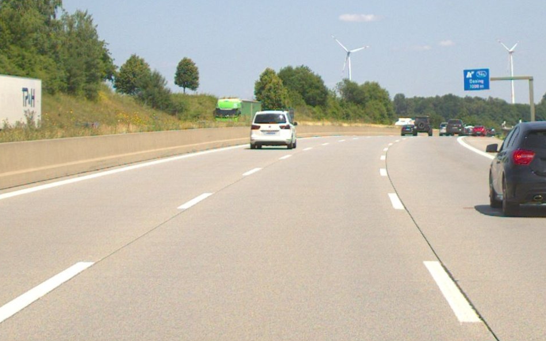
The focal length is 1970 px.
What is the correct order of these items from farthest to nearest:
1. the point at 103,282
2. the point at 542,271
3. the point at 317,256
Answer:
the point at 317,256 > the point at 542,271 > the point at 103,282

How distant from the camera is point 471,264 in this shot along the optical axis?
1975 centimetres

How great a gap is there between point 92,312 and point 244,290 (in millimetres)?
2242

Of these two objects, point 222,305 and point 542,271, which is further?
point 542,271

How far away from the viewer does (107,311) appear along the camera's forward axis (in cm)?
1498

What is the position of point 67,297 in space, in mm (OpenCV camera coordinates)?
(-1686, 1030, 16229)

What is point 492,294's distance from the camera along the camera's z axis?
1660 centimetres

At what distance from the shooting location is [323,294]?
1650cm

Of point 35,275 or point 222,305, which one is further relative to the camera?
point 35,275

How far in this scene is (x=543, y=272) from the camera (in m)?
18.9

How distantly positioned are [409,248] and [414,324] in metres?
8.00

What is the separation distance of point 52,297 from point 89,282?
3.86 feet

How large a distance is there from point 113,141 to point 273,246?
3205cm

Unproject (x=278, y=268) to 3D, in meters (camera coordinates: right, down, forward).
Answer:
(0.05, 0.94, 19.21)

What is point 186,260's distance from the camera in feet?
65.9

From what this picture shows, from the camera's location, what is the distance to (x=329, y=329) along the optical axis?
45.8 ft

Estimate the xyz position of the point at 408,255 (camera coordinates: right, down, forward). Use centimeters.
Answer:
(144, 90, 2101)

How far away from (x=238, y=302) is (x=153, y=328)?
1.91 m

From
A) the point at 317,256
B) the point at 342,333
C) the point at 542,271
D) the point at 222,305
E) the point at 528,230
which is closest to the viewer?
the point at 342,333

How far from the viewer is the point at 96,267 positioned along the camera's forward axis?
63.2 feet

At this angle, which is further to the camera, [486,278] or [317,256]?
[317,256]

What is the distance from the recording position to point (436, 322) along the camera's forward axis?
14.4m

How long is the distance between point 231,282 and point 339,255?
3712 mm
